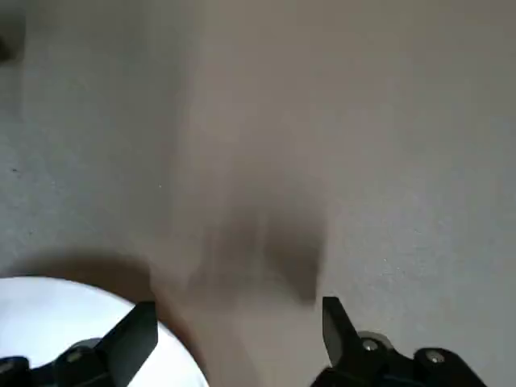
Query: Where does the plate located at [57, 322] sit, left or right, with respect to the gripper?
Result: Left.
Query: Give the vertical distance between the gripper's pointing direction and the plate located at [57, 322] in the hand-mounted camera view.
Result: 1.0cm down.
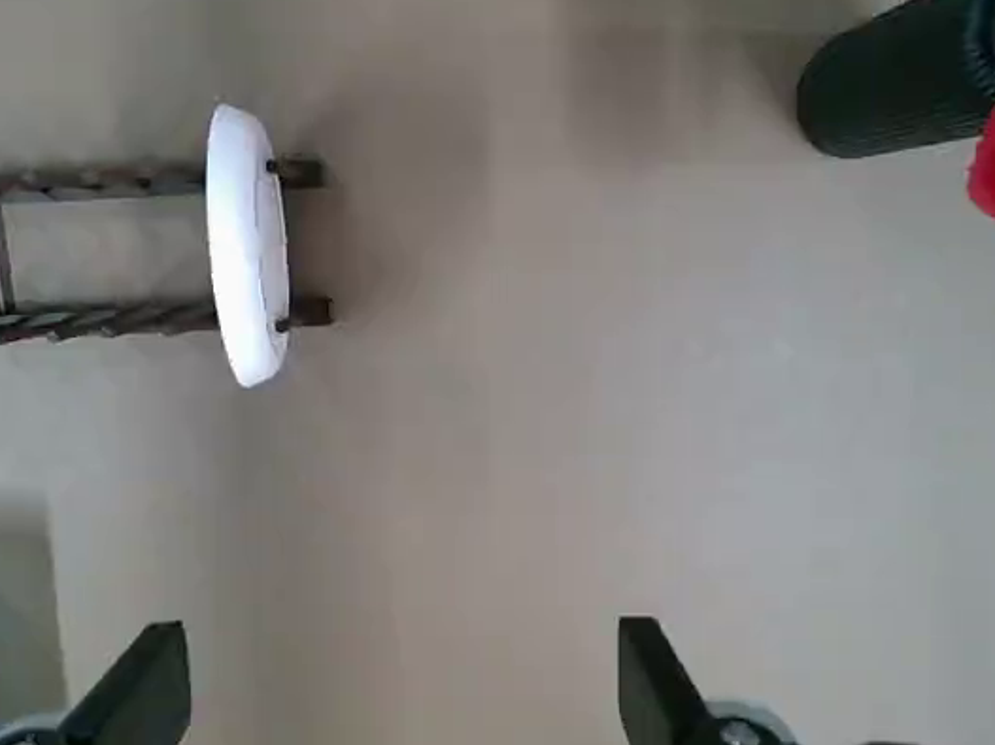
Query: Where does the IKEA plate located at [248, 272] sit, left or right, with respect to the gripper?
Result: Left.
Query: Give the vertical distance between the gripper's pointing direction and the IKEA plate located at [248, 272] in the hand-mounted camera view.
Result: 7.8cm up.
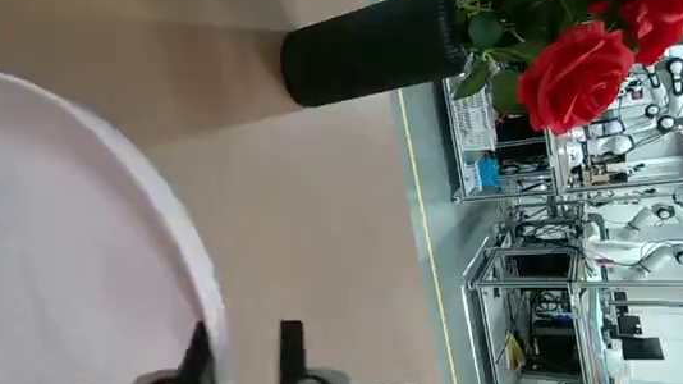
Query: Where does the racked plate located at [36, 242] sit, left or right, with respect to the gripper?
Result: Left.
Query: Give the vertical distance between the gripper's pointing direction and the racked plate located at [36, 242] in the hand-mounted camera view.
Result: 2.7cm up.
